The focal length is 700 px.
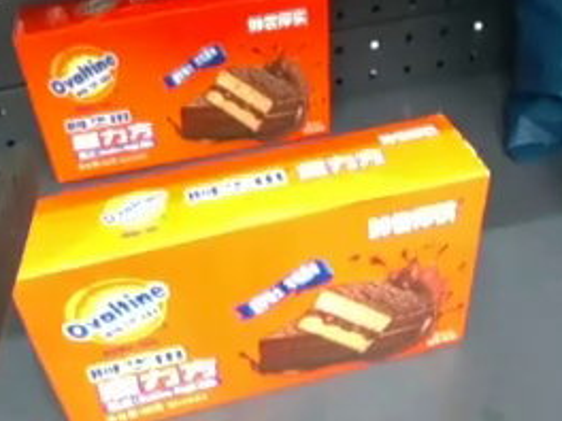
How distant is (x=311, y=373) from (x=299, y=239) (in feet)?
0.276

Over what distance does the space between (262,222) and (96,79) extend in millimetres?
226

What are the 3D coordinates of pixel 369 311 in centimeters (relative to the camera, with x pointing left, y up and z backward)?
(-3.7, -4.3, -29.5)

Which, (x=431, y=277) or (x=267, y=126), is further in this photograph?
(x=267, y=126)

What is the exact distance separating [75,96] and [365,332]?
0.795 ft

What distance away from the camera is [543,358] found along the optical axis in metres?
0.320

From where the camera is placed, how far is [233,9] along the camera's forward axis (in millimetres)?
422

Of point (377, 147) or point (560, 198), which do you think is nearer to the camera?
point (377, 147)

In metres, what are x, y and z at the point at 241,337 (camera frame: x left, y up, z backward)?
(0.016, -0.052, -0.286)

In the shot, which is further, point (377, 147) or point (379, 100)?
point (379, 100)

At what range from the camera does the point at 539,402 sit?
30.3 cm

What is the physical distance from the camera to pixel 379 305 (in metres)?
0.294

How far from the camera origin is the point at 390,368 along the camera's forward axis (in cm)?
32.1

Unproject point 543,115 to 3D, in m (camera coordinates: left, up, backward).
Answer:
(-0.163, 0.059, -0.431)

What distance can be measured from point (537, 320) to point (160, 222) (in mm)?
193

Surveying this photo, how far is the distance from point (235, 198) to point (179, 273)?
1.34 inches

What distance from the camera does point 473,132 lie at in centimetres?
46.5

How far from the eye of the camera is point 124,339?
0.885 ft

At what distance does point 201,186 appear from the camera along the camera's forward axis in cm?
26.4

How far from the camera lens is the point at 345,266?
27.3 centimetres

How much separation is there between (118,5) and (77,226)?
215 mm
